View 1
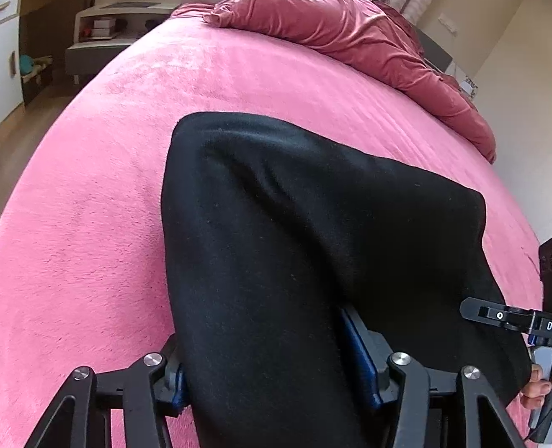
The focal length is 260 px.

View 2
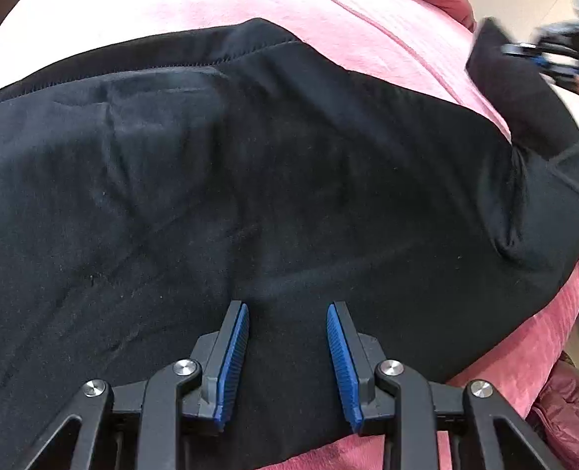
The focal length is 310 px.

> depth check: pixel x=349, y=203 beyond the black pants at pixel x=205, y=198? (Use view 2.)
yes
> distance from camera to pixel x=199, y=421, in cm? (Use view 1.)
6.5
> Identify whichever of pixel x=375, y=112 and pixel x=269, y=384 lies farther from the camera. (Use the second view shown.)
pixel x=375, y=112
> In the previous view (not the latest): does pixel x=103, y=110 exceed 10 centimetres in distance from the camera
yes
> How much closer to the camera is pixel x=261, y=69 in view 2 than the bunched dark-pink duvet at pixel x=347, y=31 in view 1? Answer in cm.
46.8
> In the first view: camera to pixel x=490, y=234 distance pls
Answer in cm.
37.9
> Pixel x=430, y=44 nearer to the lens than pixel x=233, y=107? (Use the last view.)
no
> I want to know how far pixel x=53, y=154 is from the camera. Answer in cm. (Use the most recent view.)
12.0
